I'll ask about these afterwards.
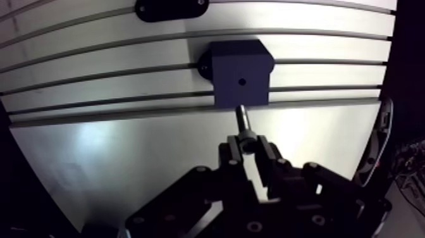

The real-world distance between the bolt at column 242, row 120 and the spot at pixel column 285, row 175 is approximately 3 in.
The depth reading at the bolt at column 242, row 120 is 7 in.
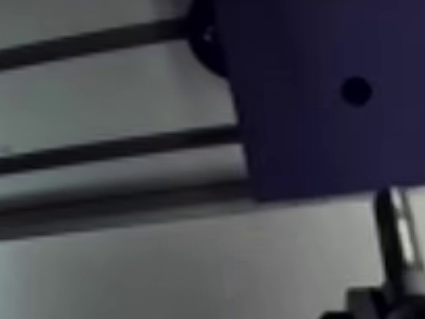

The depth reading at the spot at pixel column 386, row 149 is 10 in.
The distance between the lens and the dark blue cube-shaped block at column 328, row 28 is 9 in.
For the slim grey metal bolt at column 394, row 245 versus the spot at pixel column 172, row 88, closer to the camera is the slim grey metal bolt at column 394, row 245.
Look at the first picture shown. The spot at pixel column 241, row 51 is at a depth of 12 in.
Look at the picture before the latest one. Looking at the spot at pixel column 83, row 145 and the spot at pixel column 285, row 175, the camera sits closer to the spot at pixel column 285, row 175.
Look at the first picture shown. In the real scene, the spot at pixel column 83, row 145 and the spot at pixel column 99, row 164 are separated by 2 in, point to point.
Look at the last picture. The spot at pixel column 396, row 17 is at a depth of 9 in.
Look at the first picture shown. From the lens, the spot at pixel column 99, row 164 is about 19 in away.
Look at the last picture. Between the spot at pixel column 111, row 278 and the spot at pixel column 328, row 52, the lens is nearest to the spot at pixel column 328, row 52.
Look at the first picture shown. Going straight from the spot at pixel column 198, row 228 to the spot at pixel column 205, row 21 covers 19 in.
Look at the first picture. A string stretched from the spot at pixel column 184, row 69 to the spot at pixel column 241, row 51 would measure 4 in.
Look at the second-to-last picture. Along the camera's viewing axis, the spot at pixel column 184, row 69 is 15 in out.
